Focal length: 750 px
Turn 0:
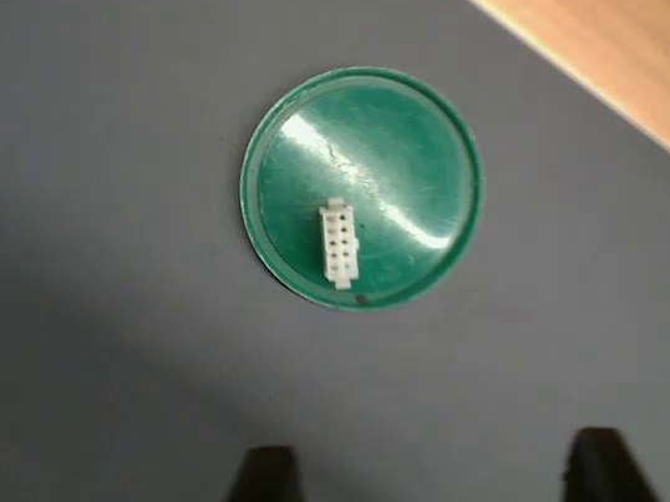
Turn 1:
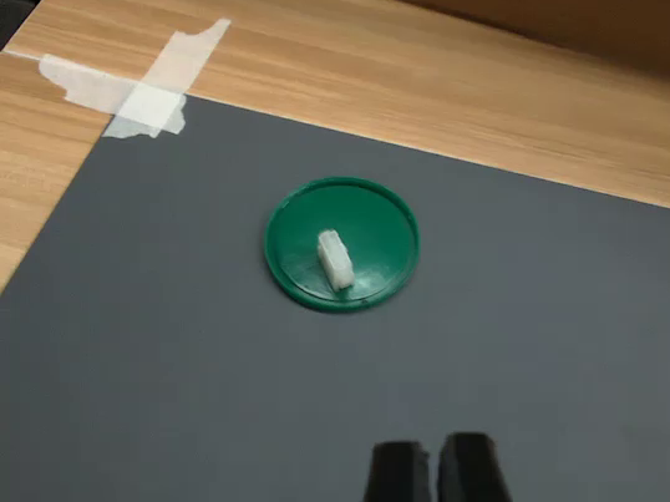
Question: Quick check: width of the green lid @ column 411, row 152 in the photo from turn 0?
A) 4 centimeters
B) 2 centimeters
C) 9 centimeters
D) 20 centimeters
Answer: C)

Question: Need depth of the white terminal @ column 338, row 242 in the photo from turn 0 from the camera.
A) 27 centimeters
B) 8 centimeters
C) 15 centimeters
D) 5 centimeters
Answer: A)

